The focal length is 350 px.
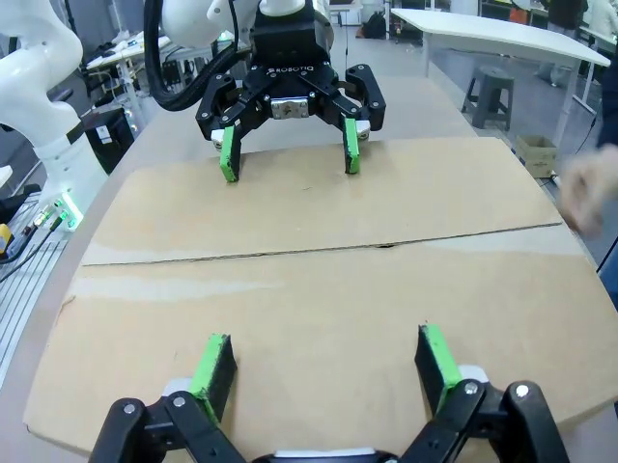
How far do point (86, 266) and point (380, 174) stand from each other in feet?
0.729

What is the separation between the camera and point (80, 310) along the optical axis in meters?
0.182

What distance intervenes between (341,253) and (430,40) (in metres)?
1.302

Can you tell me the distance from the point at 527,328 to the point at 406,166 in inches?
5.87

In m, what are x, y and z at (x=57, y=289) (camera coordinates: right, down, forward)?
(-0.299, 0.060, 0.334)

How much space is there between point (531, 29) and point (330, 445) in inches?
83.74

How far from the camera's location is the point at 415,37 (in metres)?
3.974

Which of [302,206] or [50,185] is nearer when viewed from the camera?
[302,206]

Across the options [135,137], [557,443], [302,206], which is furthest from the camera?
[135,137]

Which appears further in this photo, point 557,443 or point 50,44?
point 50,44

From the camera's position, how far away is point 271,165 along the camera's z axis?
26.9 cm

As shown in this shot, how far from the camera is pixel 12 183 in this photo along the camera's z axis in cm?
249.3

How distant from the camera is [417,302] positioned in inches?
6.74

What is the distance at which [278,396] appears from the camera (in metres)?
0.143

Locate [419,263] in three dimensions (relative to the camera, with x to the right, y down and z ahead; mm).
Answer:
(61, 14, 189)

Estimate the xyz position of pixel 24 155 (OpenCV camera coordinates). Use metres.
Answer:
(-2.897, -0.847, 2.622)

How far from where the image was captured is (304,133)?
521 millimetres

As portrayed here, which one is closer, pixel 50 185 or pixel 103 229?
pixel 103 229

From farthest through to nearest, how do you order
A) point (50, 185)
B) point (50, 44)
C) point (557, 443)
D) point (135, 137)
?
point (135, 137), point (50, 185), point (50, 44), point (557, 443)

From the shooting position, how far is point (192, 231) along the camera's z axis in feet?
0.730

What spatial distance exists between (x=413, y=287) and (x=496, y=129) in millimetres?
2463

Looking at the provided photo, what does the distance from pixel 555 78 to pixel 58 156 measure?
4167 mm

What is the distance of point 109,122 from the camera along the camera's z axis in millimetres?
1758
